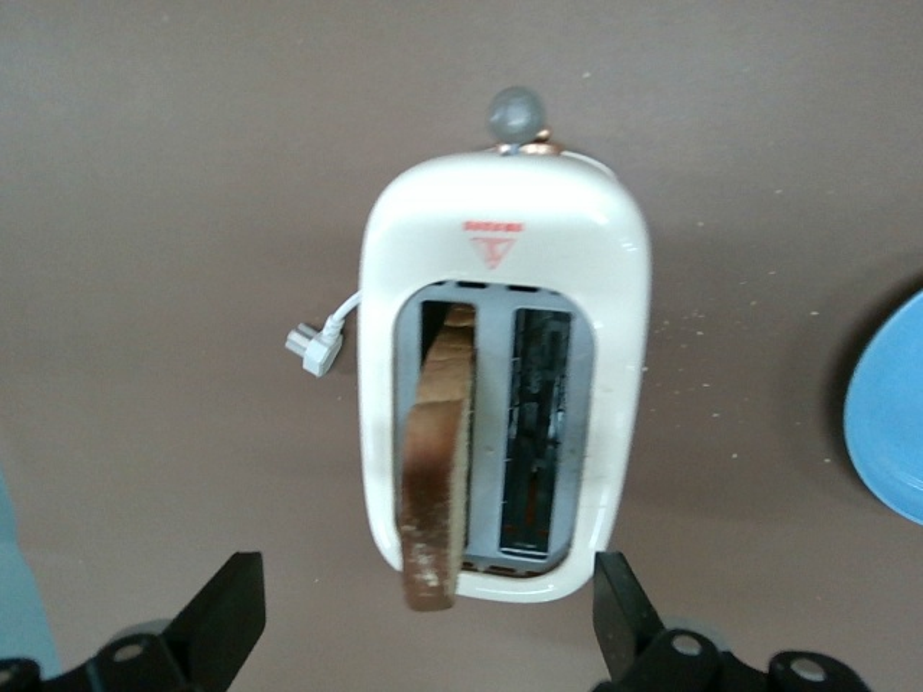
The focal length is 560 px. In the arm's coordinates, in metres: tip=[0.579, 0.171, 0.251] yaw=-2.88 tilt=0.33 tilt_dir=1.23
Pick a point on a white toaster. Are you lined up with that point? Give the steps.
White toaster: pixel (506, 374)
Spot straight below the gripper: (461, 479)
Offset right in the picture ≈ 0.010 m
Offset up in the picture ≈ 0.017 m
Picture right, in the arm's axes = (cos(yaw), sin(yaw)) = (cos(-2.88), sin(-2.88)) = (-0.966, -0.259)
Picture up, in the arm's axes = (-sin(yaw), cos(yaw)) = (0.259, -0.966)
Move = offset right · picture right + offset up · picture up = 0.010 · (-0.966, -0.259) + 0.017 · (0.259, -0.966) = (-0.005, -0.019) m
New position = tip + move = (0.579, 0.171) + (-0.005, -0.019) = (0.574, 0.152) m
Length of the move = √((-0.005)² + (-0.019)²) = 0.01965 m
Lined up (within 0.02 m)? 0.01965 < 0.02, so yes
